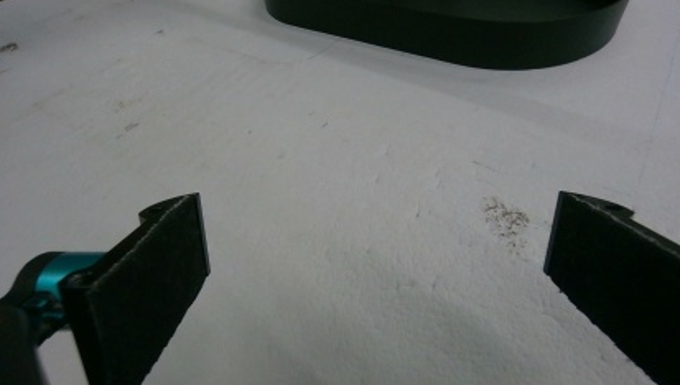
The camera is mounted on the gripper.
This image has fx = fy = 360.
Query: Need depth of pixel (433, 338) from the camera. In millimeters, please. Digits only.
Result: 121
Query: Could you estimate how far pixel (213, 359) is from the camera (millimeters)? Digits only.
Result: 125
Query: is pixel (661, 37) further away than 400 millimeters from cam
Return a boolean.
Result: False
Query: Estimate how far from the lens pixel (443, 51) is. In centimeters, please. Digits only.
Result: 23.1
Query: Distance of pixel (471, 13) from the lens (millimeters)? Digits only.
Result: 274
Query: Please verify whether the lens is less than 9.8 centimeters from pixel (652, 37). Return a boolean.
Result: False
